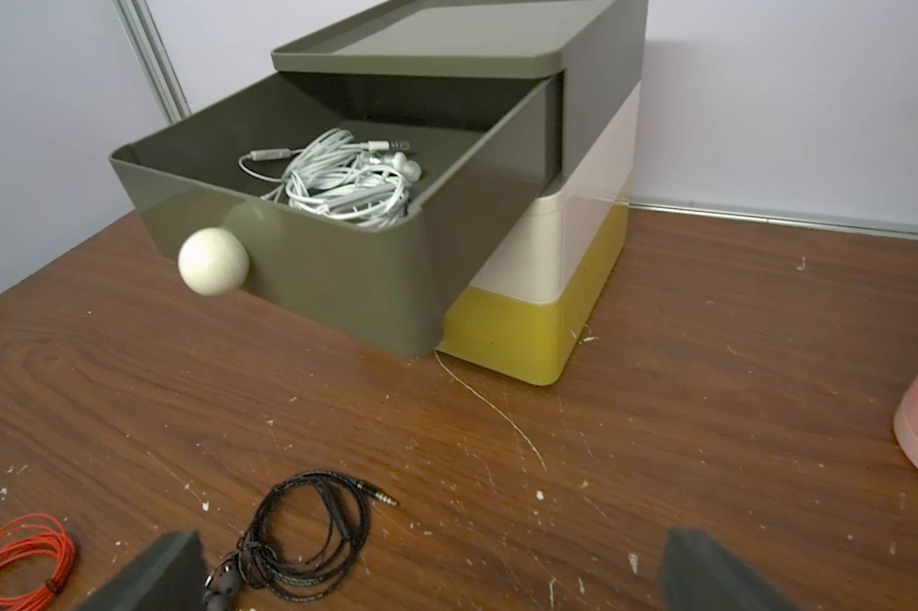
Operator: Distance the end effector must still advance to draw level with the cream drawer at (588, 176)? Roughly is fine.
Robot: Roughly 25 cm
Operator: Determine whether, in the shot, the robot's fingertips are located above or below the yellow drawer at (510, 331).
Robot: Below
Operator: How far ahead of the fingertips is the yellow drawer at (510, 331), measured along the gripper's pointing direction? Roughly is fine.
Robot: Roughly 23 cm
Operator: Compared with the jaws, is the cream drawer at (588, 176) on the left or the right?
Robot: Right
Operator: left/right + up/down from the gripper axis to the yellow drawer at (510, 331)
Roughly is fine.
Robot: Right by 6 cm; down by 10 cm
